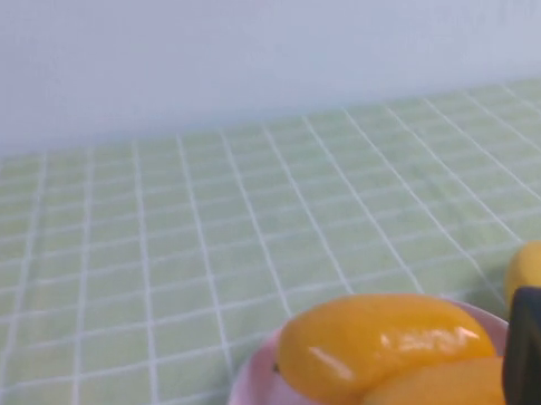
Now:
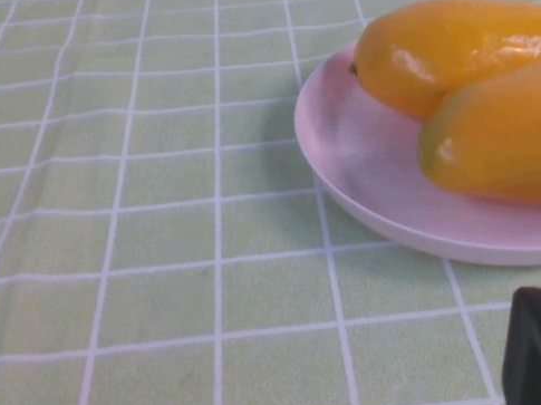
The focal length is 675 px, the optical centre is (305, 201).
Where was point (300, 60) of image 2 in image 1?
[229, 344]
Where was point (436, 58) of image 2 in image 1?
[347, 363]
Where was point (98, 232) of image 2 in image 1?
out of view
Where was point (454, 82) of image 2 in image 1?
[365, 383]
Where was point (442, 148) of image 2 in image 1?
out of view
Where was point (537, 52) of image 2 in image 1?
[431, 348]
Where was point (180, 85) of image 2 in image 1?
[118, 385]
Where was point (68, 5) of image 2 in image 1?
[6, 301]
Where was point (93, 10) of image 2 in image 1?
[30, 305]
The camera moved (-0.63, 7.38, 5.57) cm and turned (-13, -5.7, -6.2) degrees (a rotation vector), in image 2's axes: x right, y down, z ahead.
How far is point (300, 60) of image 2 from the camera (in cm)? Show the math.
Match in image 1: (229, 344)
Lens distortion: small
Corrected for the turn = (229, 344) rotated by (13, 5.7, 6.2) degrees = (291, 183)
Disparity in y = 183 - 60 = 123 px
Pixels from centre = 183 - 201 = -18 px
Depth = (focal length · move down - pixels from centre · move ahead) / disparity = (675 · 7.38 - (-18) · 5.57) / 123 = (4981.5 - (-100.26)) / 123 = 5081.76 / 123 = 41.3 cm
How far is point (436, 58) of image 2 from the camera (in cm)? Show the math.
Match in image 1: (347, 363)
Lens distortion: small
Corrected for the turn = (347, 363) rotated by (13, 5.7, 6.2) degrees = (404, 215)
Disparity in y = 215 - 58 = 157 px
Pixels from centre = 215 - 201 = 14 px
Depth = (focal length · move down - pixels from centre · move ahead) / disparity = (675 · 7.38 - 14 · 5.57) / 157 = (4981.5 - 77.98) / 157 = 4903.52 / 157 = 31.2 cm
